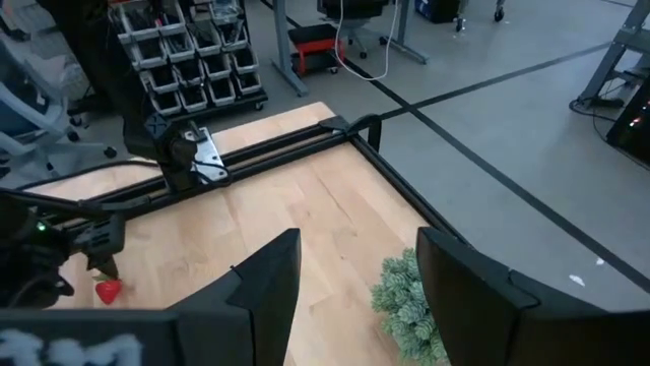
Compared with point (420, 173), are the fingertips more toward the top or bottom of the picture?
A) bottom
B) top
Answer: A
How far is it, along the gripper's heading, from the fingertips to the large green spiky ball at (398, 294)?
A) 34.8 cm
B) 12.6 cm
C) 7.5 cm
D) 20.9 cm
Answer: D
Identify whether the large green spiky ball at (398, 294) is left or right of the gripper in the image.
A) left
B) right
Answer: B
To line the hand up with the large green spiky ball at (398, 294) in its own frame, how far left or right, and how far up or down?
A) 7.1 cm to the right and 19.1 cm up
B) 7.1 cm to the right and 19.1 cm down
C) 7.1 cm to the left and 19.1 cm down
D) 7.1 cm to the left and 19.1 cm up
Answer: B
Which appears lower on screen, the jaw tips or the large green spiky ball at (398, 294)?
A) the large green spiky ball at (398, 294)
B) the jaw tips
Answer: A
